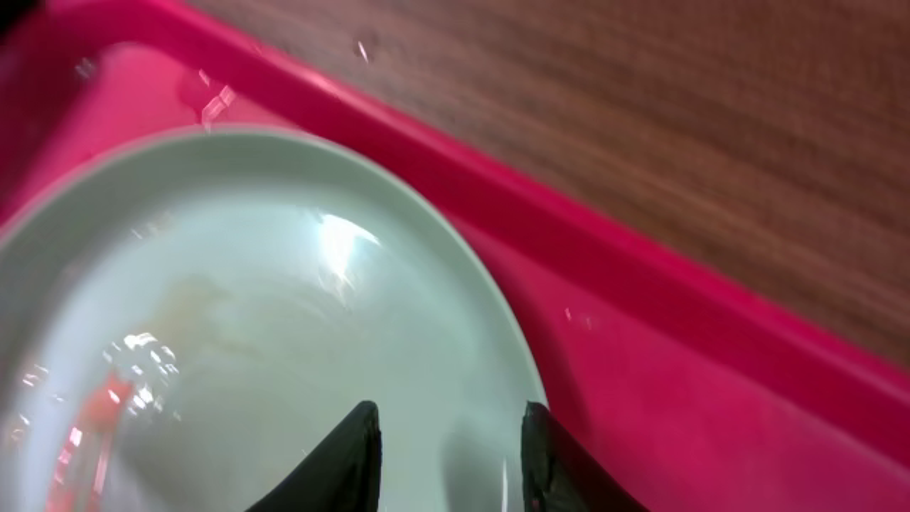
Question: Give the horizontal offset in the image from the fingertips to the wet red plastic tray at 737,414. [mm]
Answer: 68 to the right

Question: Is the wet red plastic tray at 737,414 beyond where the jaws end up after a 30 millimetres advance along their pointing direction?
Answer: no

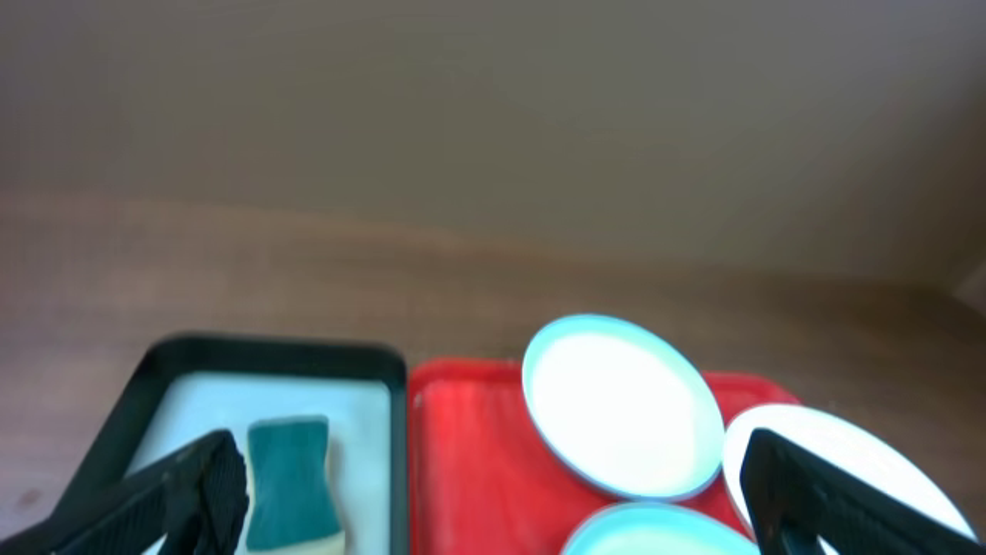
Question: Give the horizontal offset in the image from the fingertips to the pale turquoise round plate at 635,529. [mm]
Answer: 102 to the right

Question: Is the pale turquoise round plate at 635,529 beyond where the jaws end up after a 300 millimetres advance along their pointing direction?
Answer: no

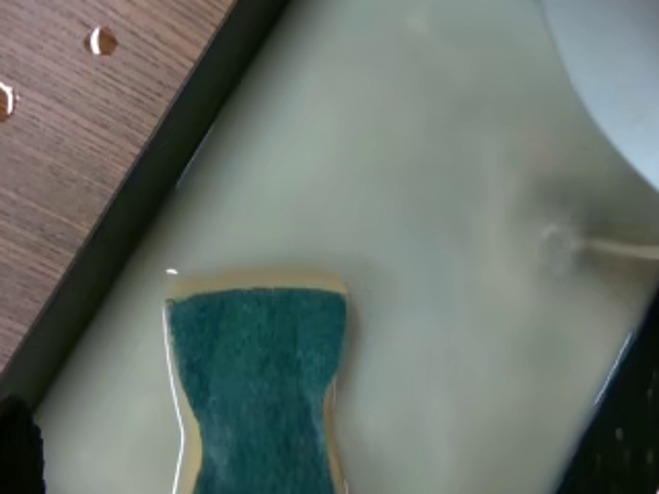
Question: Give the horizontal offset in the image from the fingertips to the green sponge at 256,326. [mm]
Answer: 34 to the left

Question: Is the green sponge at 256,326 beyond where the jaws end up after a 200 millimetres advance along their pointing direction?
Answer: no

